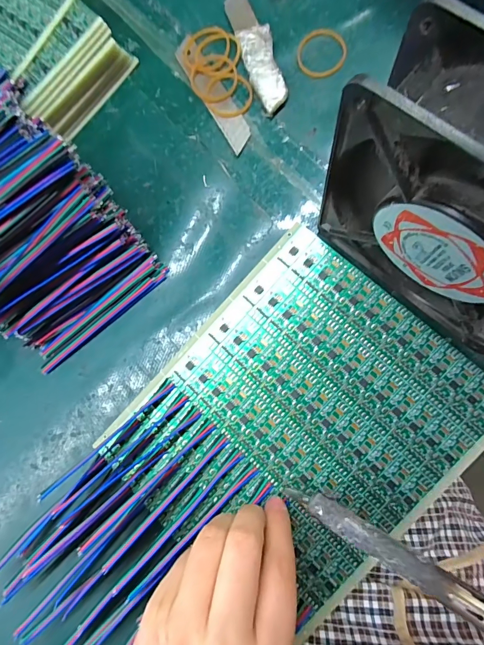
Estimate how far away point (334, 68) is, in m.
0.24
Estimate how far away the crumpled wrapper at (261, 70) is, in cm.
24.5
